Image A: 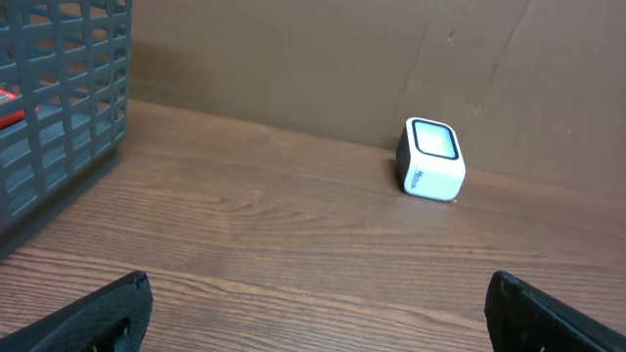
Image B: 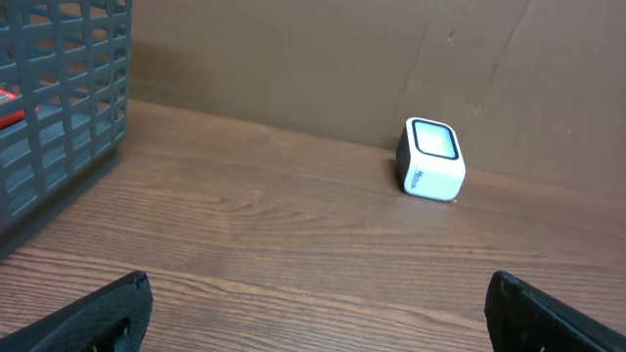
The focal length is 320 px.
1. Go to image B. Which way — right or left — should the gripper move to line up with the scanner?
right
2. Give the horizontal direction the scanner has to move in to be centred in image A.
left
